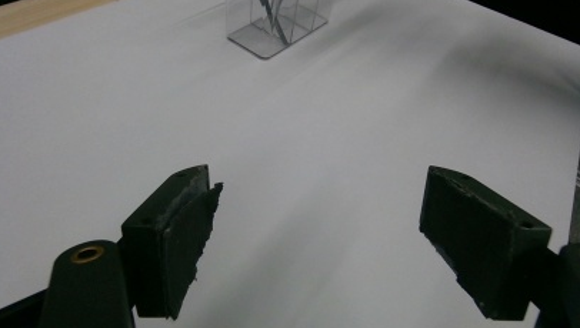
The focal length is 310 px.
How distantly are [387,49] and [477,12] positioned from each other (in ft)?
0.703

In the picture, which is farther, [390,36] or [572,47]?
[572,47]

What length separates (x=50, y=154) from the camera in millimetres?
226

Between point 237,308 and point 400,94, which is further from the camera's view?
point 400,94

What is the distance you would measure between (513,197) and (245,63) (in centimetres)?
27.7

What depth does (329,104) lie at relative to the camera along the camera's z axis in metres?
0.298

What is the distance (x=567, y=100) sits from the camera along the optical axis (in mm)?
361

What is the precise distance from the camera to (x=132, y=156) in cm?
23.4

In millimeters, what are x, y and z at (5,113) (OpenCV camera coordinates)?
(-223, -40, 242)

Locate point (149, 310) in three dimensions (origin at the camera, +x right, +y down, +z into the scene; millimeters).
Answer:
(-33, 34, 72)

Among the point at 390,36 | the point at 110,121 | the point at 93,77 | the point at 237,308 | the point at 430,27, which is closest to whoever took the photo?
the point at 237,308

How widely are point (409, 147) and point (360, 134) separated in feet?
0.149

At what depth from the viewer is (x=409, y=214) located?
238 mm

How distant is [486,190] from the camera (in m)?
0.081

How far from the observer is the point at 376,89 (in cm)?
32.3

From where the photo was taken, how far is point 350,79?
327 mm

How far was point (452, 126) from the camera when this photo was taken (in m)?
0.306

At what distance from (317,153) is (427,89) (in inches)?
6.43

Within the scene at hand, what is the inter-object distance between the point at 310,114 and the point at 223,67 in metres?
0.102

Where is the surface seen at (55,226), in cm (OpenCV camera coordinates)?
(-14.9, 3.9, 19.5)

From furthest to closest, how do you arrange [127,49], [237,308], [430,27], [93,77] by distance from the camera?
[430,27], [127,49], [93,77], [237,308]

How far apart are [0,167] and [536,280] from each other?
0.295 m

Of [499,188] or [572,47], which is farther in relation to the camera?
[572,47]
